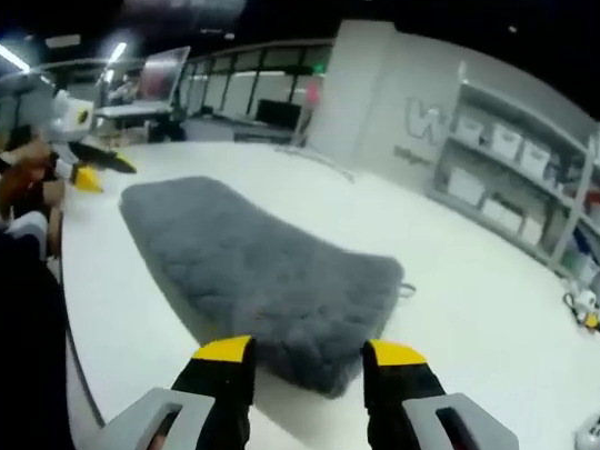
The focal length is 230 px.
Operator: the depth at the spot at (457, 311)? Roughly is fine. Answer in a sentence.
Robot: In this image, the depth of the spot at (457, 311) is roughly 10 inches.
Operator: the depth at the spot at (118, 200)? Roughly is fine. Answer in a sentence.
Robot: In this image, the depth of the spot at (118, 200) is roughly 11 inches.
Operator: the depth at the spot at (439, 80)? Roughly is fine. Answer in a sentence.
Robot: In this image, the depth of the spot at (439, 80) is roughly 80 inches.
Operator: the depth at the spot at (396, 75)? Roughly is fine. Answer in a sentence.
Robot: In this image, the depth of the spot at (396, 75) is roughly 91 inches.
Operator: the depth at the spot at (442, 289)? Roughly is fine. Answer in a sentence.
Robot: In this image, the depth of the spot at (442, 289) is roughly 12 inches.
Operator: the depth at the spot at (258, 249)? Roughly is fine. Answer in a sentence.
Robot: In this image, the depth of the spot at (258, 249) is roughly 8 inches.
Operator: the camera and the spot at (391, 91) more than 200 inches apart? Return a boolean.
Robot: False
